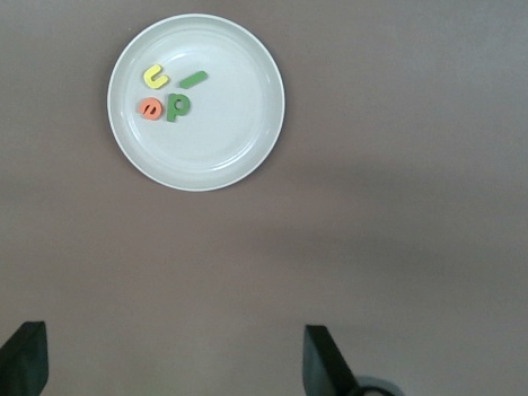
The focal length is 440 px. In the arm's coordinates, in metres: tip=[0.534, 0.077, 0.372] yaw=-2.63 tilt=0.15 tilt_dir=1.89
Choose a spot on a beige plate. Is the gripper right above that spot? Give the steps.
Beige plate: pixel (222, 152)
Where the gripper would land: (204, 145)
Gap right in the picture ≈ 0.022 m
Gap up in the picture ≈ -0.009 m
Picture right, in the arm's axes = (cos(yaw), sin(yaw)) = (cos(-2.63), sin(-2.63)) = (-0.872, -0.490)
Picture up, in the arm's axes = (-sin(yaw), cos(yaw)) = (0.490, -0.872)
Move = gap right × picture right + gap up × picture up = 0.022 × (-0.872, -0.490) + (-0.009) × (0.490, -0.872) = (-0.024, -0.003) m
Goal = tip + move = (0.534, 0.077) + (-0.024, -0.003) = (0.510, 0.074) m
Distance to move = √((-0.024)² + (-0.003)²) = 0.024 m
Lined up (within 0.02 m)? 0.024 ≥ 0.02, so no
